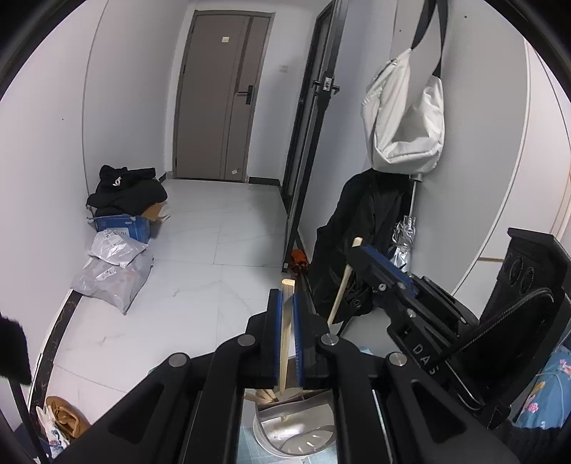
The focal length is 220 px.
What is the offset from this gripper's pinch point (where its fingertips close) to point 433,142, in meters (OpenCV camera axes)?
(0.297, -0.237, 0.202)

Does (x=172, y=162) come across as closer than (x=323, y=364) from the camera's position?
No

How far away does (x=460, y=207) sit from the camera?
1.107 feet

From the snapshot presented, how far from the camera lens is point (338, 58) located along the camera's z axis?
79.0cm

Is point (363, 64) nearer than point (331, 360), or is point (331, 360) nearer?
point (331, 360)

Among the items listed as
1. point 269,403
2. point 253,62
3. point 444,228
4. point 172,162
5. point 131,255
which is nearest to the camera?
point 269,403

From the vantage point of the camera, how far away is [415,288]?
14.0 cm

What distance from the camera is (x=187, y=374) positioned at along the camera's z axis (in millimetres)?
65

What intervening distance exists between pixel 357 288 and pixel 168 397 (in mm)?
536

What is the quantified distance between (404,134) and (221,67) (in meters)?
2.186

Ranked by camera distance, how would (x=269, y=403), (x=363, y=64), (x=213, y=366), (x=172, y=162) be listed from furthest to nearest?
1. (x=172, y=162)
2. (x=363, y=64)
3. (x=269, y=403)
4. (x=213, y=366)

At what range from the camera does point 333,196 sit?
38.31 inches

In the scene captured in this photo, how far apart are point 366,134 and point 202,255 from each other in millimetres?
1132

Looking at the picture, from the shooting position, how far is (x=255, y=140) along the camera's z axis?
2.187 m

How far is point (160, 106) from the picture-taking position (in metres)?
1.569

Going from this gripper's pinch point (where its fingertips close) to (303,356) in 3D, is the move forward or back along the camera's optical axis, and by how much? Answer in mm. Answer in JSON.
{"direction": "back", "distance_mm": 53}

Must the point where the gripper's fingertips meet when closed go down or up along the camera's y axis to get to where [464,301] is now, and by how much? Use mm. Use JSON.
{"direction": "down", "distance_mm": 100}

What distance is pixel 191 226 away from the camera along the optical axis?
1496 millimetres

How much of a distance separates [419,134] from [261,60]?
2162 mm

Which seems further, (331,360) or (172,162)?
(172,162)

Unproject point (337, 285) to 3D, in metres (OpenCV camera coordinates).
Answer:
(0.136, 0.110, 0.558)

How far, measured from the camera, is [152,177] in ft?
4.130

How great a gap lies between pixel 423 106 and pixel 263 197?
1885 mm

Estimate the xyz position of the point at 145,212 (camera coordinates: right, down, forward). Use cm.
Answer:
(-79.5, -17.7, 106.5)

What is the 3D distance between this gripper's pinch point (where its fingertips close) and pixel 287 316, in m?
0.010

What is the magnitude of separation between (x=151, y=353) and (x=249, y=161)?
213.4 centimetres

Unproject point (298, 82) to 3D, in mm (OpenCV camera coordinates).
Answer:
(143, -1690, 1858)
